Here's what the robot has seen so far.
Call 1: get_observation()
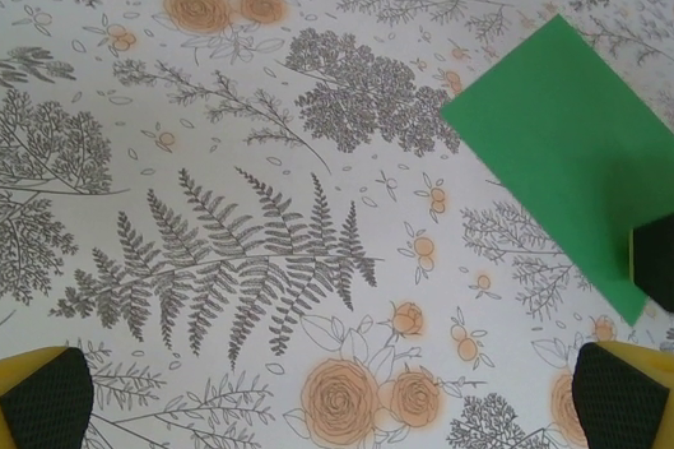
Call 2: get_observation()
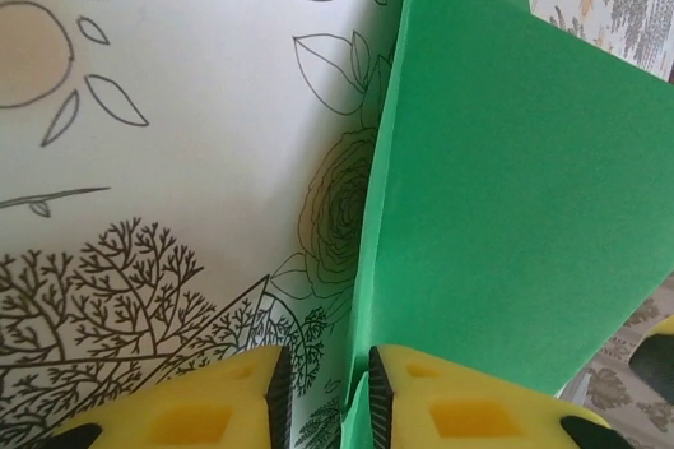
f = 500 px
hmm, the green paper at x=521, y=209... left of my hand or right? Right
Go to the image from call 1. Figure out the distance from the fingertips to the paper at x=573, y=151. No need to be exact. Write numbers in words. Thirty-three centimetres
